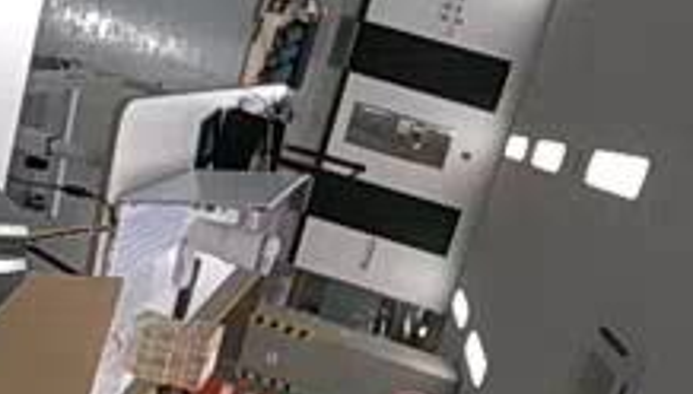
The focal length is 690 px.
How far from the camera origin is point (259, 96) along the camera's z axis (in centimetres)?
168.4

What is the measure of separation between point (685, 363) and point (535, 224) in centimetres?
398.4

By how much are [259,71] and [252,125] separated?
337.7cm

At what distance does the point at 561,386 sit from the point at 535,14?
682.8cm

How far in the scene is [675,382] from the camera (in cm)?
340.5

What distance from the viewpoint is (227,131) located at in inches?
58.92

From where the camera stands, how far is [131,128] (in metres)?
1.030

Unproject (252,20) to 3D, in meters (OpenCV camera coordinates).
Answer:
(-0.598, -1.104, 4.380)

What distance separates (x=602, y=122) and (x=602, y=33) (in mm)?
1502

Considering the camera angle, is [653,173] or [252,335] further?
[252,335]

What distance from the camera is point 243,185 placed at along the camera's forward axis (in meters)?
1.140

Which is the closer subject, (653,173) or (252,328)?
(653,173)

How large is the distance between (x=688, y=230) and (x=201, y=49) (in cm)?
280.3

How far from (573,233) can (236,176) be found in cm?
520.2

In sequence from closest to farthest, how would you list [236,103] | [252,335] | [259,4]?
[236,103] < [259,4] < [252,335]

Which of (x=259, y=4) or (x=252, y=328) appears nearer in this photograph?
(x=259, y=4)

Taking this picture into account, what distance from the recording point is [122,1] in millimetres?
2629

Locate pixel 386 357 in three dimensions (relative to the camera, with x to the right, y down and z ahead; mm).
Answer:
(471, 1964, 8326)

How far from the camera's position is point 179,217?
1365 mm

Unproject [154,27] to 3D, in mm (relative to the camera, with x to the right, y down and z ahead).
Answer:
(-832, -731, 2968)

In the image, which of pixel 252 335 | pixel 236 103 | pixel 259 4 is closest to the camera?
pixel 236 103

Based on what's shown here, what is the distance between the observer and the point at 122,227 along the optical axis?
3.450 feet

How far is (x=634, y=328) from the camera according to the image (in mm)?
4073
